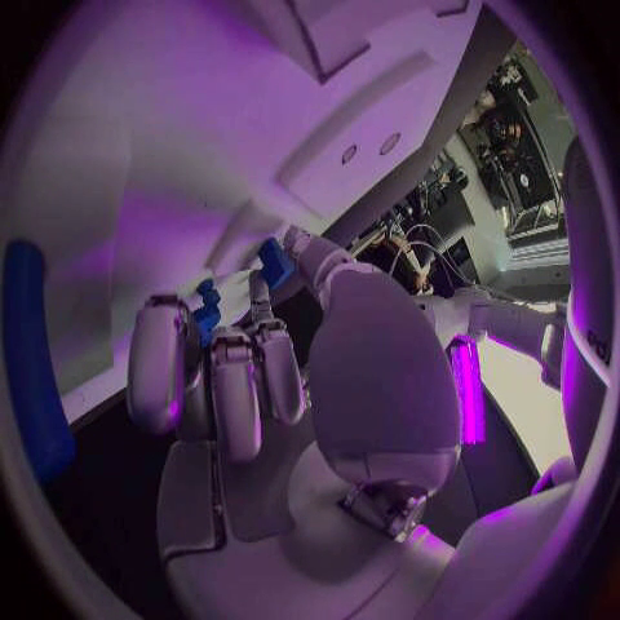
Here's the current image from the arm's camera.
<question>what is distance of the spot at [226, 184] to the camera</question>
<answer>6.5 cm</answer>
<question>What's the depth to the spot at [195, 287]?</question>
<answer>11.4 cm</answer>
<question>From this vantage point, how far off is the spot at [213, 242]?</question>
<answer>9.1 cm</answer>
